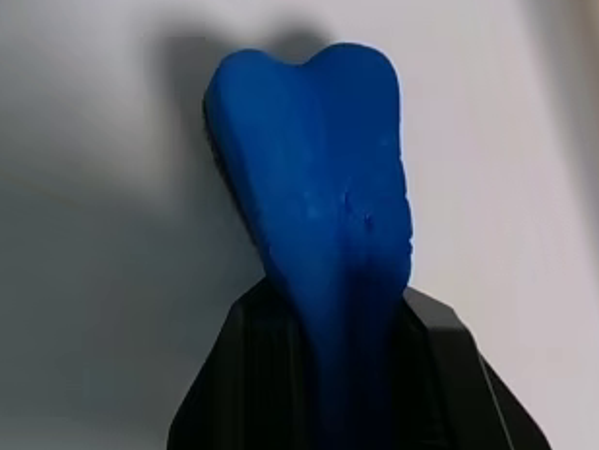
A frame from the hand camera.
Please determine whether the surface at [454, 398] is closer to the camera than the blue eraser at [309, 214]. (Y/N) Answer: Y
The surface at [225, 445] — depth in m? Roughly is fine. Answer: 0.08 m
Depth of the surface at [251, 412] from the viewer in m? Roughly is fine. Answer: 0.09 m
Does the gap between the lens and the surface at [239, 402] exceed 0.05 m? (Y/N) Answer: Y
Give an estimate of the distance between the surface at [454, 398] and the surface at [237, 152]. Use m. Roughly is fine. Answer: 0.05 m
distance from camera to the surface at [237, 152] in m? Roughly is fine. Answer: 0.12 m
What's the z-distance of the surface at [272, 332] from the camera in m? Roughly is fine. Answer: 0.11 m
